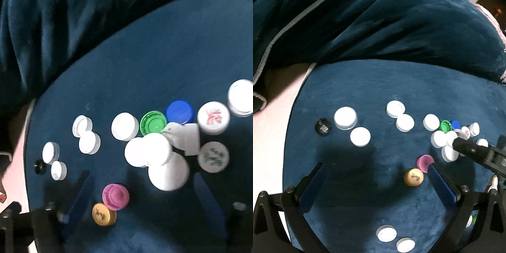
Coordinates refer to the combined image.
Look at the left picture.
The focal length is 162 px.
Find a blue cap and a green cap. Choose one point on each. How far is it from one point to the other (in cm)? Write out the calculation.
Blue cap: pixel (180, 112), depth ≈ 15.2 cm
Green cap: pixel (153, 123), depth ≈ 16.5 cm
Offset across the image ≈ 2.7 cm
Depth offset = 16.5 - 15.2 = 1.3 cm
Straight-line distance = √(offset across the image² + depth offset²) = √(2.7² + 1.3²) = 3.0 cm
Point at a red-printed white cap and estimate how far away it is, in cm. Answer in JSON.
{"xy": [213, 118], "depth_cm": 13.6}
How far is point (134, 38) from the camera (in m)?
0.202
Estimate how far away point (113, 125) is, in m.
0.184
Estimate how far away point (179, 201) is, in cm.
14.4
